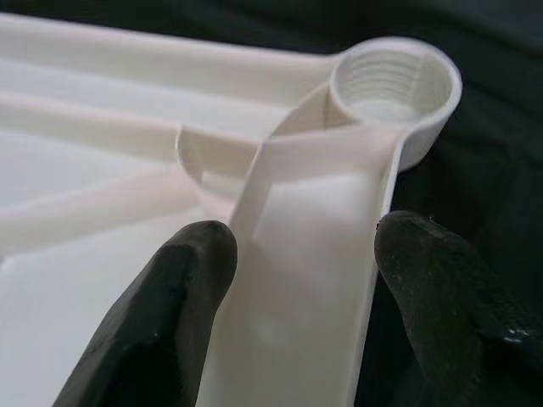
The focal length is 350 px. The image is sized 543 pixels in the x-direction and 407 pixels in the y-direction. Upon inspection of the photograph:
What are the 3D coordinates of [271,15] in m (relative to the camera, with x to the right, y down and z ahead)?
(-0.002, -0.131, 0.237)

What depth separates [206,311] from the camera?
0.07 metres

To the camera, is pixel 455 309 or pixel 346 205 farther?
pixel 346 205

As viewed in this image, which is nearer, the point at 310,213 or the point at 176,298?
the point at 176,298

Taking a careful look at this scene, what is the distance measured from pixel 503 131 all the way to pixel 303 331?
0.478 feet

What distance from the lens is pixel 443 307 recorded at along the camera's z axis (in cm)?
6.6

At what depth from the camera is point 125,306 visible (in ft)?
0.20

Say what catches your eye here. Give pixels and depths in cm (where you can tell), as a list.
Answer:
- tabletop (288, 289): 13.8 cm
- empty threaded socket (392, 83)

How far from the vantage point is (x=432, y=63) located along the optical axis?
160 millimetres

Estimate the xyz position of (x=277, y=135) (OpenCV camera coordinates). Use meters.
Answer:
(0.001, -0.036, 0.178)

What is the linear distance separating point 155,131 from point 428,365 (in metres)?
0.15

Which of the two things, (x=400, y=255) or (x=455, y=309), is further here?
(x=400, y=255)

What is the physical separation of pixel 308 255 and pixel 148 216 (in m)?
0.08

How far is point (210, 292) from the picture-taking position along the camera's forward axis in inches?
3.06

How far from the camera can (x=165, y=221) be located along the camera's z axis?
162mm

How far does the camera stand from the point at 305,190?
16.4 cm

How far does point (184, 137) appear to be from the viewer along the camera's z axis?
17.2 cm
